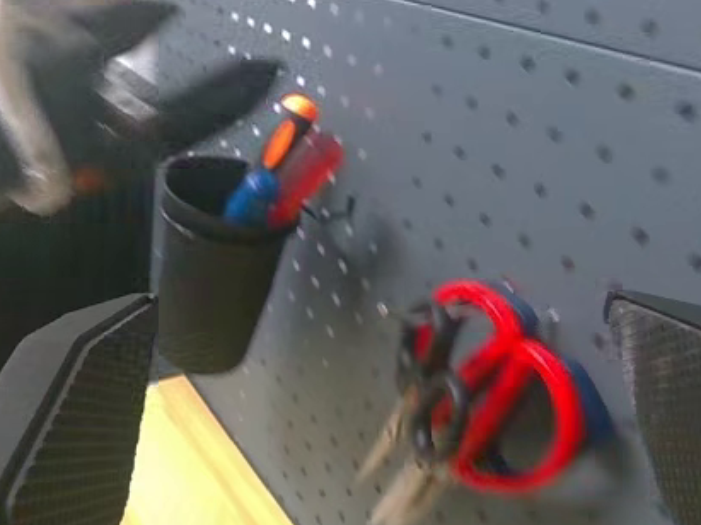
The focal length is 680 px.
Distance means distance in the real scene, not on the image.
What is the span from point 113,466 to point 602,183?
0.225 meters

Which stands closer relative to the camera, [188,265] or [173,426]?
[188,265]

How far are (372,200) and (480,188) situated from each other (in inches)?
3.19

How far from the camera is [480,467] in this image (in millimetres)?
295

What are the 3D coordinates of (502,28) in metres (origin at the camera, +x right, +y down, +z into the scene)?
(0.065, -0.100, 0.289)

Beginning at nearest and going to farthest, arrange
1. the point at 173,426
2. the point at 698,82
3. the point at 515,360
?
the point at 698,82, the point at 515,360, the point at 173,426

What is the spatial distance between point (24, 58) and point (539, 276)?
0.704 feet

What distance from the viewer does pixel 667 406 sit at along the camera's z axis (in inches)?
3.60

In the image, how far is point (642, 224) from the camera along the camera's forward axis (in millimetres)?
250

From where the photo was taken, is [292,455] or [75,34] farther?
[292,455]

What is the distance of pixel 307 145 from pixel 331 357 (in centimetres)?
14.9

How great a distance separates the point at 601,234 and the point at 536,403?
76mm

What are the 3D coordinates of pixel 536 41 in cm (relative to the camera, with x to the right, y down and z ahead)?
(7.5, -9.0, 27.6)

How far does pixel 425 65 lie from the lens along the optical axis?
330mm

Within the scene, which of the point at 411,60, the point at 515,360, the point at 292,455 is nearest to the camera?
the point at 515,360

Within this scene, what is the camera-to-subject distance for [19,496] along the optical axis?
60 millimetres

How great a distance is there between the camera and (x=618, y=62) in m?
0.248

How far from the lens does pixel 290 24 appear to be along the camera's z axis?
1.381 feet

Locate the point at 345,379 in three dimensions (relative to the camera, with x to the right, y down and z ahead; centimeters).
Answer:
(-0.4, 7.3, 42.3)

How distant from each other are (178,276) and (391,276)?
118mm

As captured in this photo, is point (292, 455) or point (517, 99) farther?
point (292, 455)

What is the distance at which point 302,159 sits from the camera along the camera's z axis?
1.149 ft

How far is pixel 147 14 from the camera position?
29.2 cm
